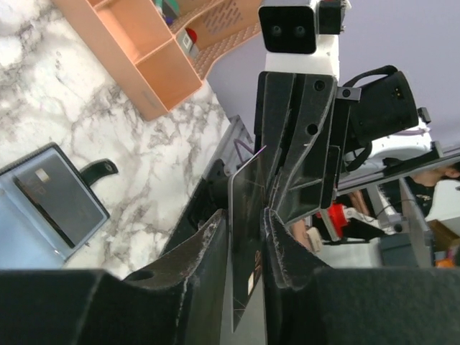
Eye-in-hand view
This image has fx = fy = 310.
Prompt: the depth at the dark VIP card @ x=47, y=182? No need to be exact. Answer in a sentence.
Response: The range from the camera to the dark VIP card @ x=47, y=182 is 30 cm.

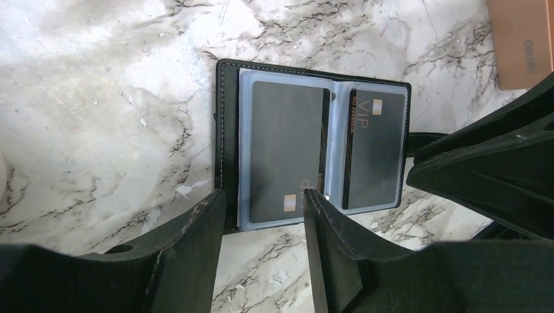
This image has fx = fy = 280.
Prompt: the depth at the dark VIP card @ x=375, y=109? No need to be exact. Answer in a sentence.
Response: The range from the camera to the dark VIP card @ x=375, y=109 is 20 cm.

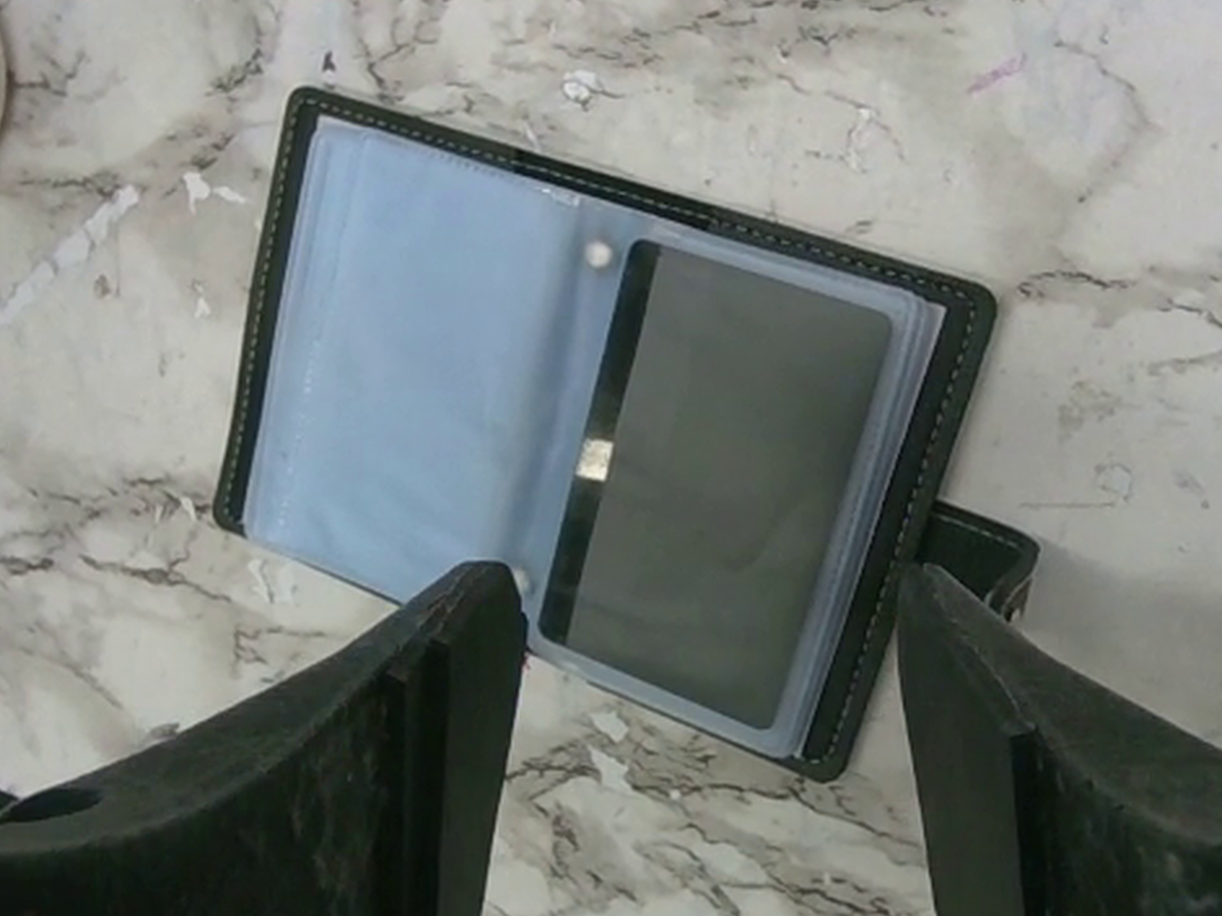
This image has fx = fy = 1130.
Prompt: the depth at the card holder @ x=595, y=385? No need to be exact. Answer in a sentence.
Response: The range from the camera to the card holder @ x=595, y=385 is 22 cm.

